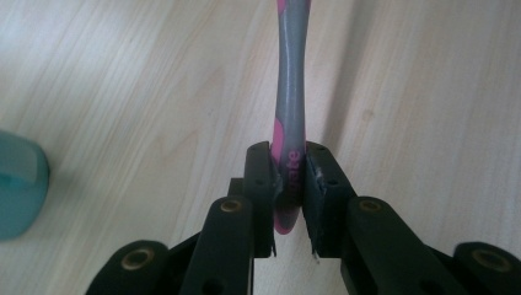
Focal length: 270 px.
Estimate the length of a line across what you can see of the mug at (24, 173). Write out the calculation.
Real size ≈ 5.7 cm
Edge pixels: (24, 139), (24, 231)
Size in pixels = 231 − 139 = 92 px
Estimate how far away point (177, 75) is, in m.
0.166
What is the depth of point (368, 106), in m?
0.136
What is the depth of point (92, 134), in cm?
17.0
